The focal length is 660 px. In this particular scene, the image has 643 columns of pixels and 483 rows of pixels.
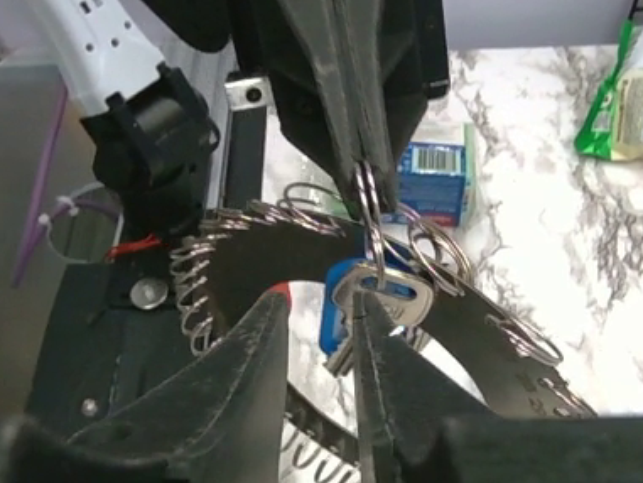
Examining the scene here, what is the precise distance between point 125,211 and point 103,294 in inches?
2.89

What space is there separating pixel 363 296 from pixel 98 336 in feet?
1.371

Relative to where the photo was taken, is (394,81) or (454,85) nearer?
(394,81)

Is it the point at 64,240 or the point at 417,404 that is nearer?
the point at 417,404

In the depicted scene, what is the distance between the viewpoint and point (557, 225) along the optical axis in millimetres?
582

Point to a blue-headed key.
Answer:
(378, 301)

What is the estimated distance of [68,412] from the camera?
484mm

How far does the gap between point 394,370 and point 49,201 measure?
594 mm

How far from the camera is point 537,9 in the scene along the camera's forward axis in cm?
75.1

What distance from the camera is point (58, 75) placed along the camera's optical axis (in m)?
0.755

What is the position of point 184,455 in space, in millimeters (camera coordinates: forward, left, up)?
(68, 14, -22)

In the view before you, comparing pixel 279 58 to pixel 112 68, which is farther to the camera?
pixel 112 68

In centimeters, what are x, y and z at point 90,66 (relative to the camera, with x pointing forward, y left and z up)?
(46.1, 16.0, 12.2)

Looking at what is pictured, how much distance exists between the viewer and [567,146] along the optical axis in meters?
0.647

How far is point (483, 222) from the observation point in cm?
58.7

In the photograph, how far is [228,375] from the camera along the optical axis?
9.8 cm

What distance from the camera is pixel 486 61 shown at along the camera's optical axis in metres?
0.743

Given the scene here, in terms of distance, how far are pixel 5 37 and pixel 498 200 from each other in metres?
0.591
